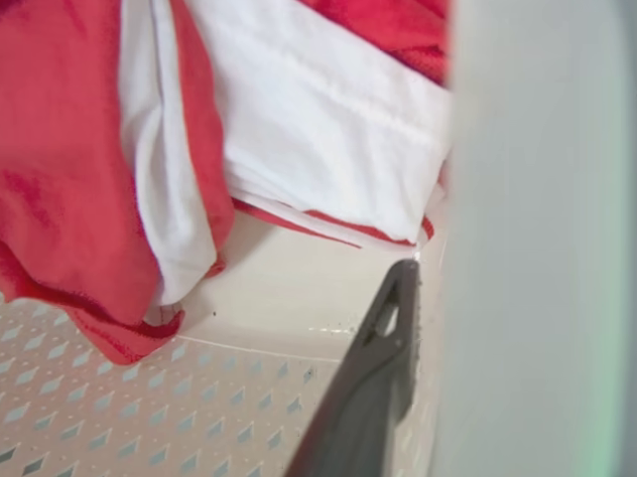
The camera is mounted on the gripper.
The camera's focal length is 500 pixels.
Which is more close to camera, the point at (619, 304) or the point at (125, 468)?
point at (619, 304)
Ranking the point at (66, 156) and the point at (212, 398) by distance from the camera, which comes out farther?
point at (212, 398)
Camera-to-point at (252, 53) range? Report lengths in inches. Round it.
7
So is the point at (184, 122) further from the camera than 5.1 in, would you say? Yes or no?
Yes
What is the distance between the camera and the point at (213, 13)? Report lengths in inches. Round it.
7
